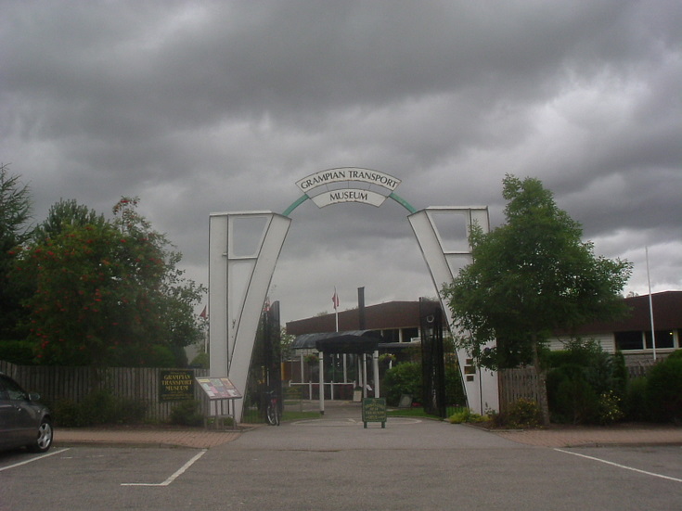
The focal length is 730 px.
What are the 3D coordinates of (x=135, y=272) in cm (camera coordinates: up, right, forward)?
(-43, -531, 1880)

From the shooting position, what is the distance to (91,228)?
1820 centimetres

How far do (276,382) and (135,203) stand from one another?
7.08m

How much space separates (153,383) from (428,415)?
9742mm

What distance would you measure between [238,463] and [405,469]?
2974 mm

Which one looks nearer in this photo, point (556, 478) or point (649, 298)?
point (556, 478)

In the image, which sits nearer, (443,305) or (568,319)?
(568,319)

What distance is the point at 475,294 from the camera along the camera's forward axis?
59.7 feet

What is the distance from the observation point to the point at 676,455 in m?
13.4

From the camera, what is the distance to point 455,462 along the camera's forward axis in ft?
41.1

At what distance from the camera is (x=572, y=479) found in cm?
1053

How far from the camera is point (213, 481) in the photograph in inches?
412

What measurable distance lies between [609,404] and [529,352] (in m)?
2.35

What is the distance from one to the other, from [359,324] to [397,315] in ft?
7.52

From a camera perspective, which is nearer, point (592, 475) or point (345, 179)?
point (592, 475)

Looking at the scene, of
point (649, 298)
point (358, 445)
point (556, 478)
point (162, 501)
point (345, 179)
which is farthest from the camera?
point (649, 298)

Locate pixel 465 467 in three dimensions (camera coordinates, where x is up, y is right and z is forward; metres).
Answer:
(-3.46, 2.02, 11.80)

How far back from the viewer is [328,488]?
9859 mm

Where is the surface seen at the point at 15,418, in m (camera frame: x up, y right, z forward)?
(-2.83, -5.64, 12.56)

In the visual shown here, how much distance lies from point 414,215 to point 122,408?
33.6ft

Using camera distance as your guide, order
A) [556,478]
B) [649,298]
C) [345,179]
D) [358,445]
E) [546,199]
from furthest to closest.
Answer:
[649,298]
[345,179]
[546,199]
[358,445]
[556,478]

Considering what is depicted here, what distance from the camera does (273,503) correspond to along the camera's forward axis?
8.78m

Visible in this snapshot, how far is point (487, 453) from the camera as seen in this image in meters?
13.8
